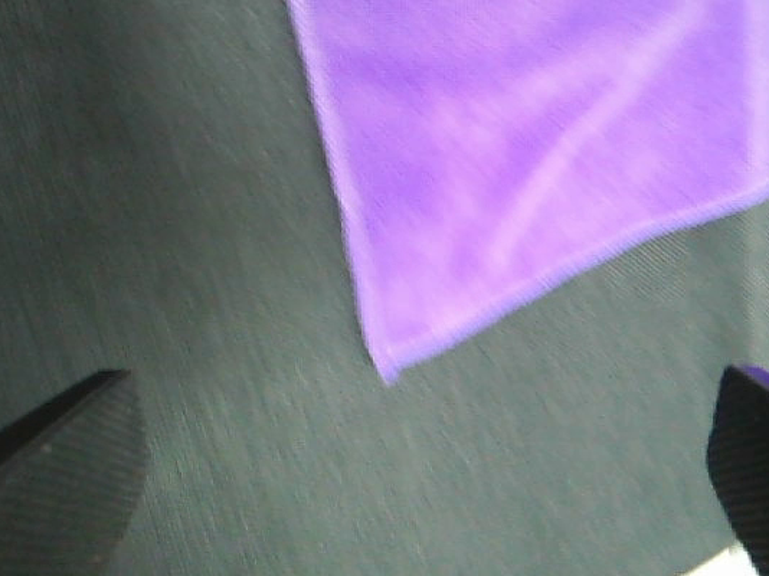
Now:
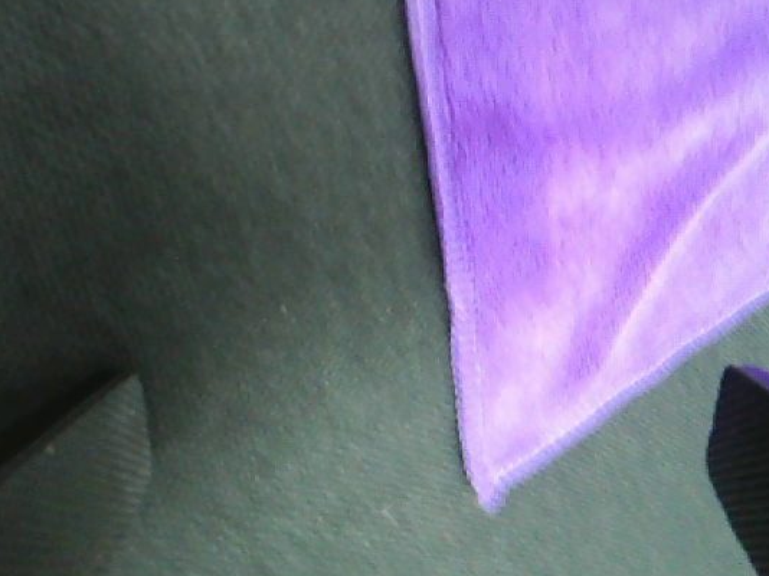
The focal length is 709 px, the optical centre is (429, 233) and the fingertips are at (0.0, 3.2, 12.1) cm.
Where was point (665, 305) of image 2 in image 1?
[538, 227]
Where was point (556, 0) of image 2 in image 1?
out of view
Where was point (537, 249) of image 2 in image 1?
[411, 168]
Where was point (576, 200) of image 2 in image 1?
[441, 131]
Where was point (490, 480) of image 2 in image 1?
[386, 352]
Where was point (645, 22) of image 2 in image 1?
out of view
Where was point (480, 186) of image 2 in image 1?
[355, 114]
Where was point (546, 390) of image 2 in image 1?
[431, 286]
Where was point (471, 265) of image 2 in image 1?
[355, 176]
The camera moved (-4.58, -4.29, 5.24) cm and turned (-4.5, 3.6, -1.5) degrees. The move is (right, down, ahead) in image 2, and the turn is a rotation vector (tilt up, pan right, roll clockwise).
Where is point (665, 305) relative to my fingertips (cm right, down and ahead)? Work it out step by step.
Same point in image 1: (538, 227)
Lens distortion: small
Corrected for the turn = (538, 227) rotated by (4.5, -3.6, 1.5) degrees = (494, 174)
Disparity in x = 494 - 665 = -171 px
Pixels from centre = 494 - 429 = 65 px
Depth = (focal length * move right - pixels from centre * move ahead) / disparity = (709 * (-4.58) - 65 * 5.24) / (-171) = (-3247.22 - 340.6) / (-171) = -3587.82 / (-171) = 21.0 cm
Right of the camera = (x - centre x) * depth / focal length = (665 - 429) * 21.0 / 709 = 7.0 cm
Down from the camera = (y - centre y) * depth / focal length = (305 - 233) * 21.0 / 709 = 2.1 cm
Offset = (right, down, depth) - fingertips = (7.0, 2.1, 21.0) - (0.0, 3.2, 12.1) = (7.0, -1.1, 8.9) cm
If I closed now, would that point be between the fingertips? no
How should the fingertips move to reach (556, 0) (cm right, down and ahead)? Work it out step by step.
Same point in image 1: out of view, so can't triangulate
Depth by eye ≈ 15.6 cm
Right of the camera = (x - centre x) * depth / focal length = (556 - 429) * 15.6 / 709 = 2.8 cm
Down from the camera = (y - centre y) * depth / focal length = (0 - 233) * 15.6 / 709 = -5.1 cm
Offset = (right, down, depth) - fingertips = (2.8, -5.1, 15.6) - (0.0, 3.2, 12.1) = (2.8, -8.3, 3.5) cm
If I closed now, would that point be between the fingertips? no
